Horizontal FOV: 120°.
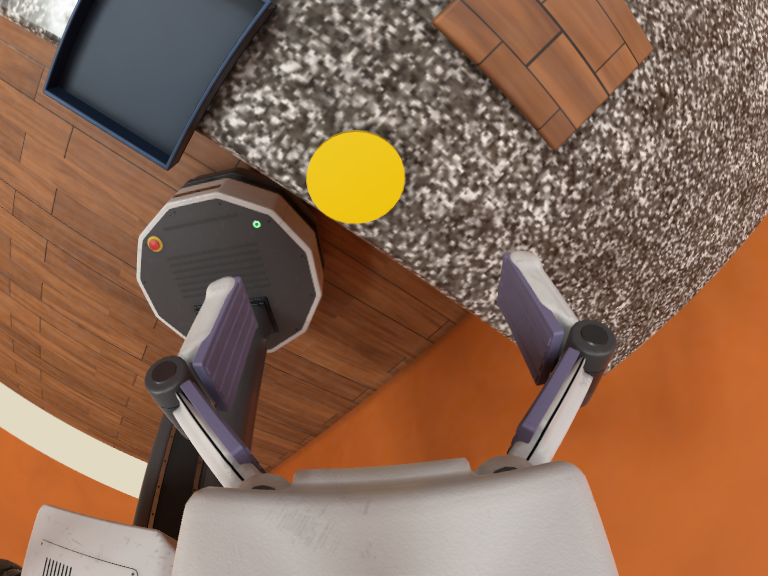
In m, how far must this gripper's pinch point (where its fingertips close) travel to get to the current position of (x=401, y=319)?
1.304

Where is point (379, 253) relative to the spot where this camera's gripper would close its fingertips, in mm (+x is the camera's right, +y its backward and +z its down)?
(-12, -1107, -118)

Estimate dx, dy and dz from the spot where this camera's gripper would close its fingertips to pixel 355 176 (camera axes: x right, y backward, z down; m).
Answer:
(-0.020, -0.162, -0.094)

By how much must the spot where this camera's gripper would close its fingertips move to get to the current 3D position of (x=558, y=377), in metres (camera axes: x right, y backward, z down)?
(0.047, 0.055, 0.022)

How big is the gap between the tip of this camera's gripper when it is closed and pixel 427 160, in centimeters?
20.5

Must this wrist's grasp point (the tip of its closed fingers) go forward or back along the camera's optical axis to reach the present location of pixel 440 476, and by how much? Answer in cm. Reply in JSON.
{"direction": "back", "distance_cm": 8.0}

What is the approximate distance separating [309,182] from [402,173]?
7.9cm

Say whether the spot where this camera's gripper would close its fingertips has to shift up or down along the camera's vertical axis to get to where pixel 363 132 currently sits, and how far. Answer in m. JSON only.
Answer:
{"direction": "up", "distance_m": 0.126}

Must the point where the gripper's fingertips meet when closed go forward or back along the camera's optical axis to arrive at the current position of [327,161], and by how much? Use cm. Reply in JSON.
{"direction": "forward", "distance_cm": 15.2}

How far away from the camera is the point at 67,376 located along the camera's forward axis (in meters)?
1.486

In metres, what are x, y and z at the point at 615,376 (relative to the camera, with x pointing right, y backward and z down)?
(0.621, -0.827, 0.237)

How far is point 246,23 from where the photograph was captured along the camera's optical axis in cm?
21.4

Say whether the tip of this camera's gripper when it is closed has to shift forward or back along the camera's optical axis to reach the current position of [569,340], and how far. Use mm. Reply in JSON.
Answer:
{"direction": "back", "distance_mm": 44}

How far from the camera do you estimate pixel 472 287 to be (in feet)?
1.288

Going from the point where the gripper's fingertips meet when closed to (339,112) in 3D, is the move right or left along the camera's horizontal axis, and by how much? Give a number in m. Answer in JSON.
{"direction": "left", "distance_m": 0.032}

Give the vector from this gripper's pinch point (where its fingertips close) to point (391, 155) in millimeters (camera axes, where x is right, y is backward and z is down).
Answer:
(10, -154, -110)

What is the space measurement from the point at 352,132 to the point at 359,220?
81 millimetres

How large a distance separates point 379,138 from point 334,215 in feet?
0.260

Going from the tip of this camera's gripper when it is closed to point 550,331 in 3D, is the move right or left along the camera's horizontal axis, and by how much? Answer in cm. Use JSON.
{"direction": "right", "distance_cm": 5.1}

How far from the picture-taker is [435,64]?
0.832 ft
